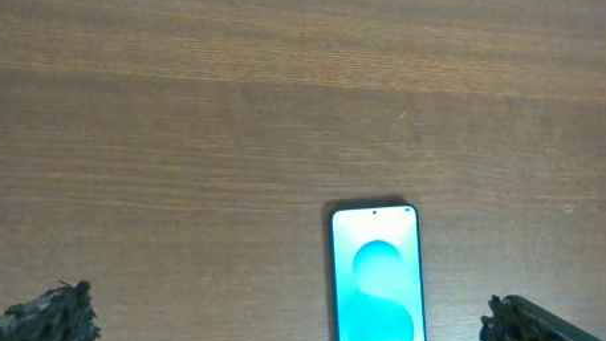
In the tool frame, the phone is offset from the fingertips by 68mm to the right, 198mm down and 186mm forward.
